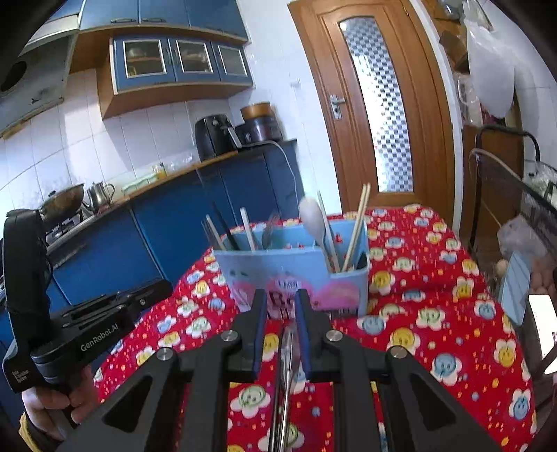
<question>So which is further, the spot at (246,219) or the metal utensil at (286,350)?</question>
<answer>spot at (246,219)</answer>
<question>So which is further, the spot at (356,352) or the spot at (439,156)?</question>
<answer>spot at (439,156)</answer>
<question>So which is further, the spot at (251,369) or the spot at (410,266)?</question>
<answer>spot at (410,266)</answer>
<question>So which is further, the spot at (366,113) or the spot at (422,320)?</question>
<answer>spot at (366,113)</answer>
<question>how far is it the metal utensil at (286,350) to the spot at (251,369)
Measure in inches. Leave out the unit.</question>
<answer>7.0</answer>
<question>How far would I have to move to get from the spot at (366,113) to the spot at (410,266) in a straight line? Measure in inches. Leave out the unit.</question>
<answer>48.8</answer>
